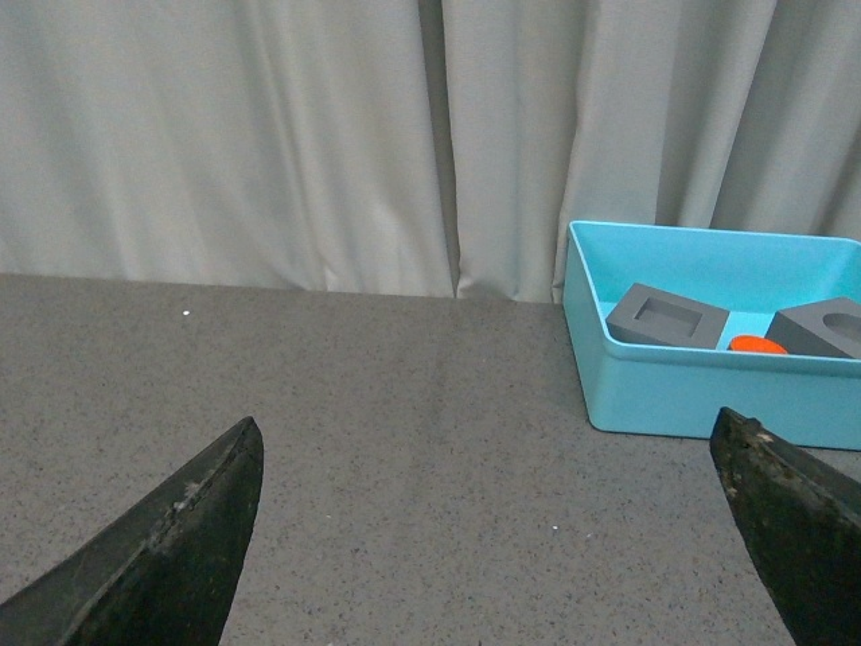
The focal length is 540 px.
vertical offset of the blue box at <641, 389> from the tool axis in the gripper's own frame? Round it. In the gripper frame, the vertical correction needed to align with the blue box at <641, 389> is 19 cm down.
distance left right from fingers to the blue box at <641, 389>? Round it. 16 cm to the right to line up with the blue box at <641, 389>.
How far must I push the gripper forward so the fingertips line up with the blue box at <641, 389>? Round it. The blue box at <641, 389> is 28 cm ahead.
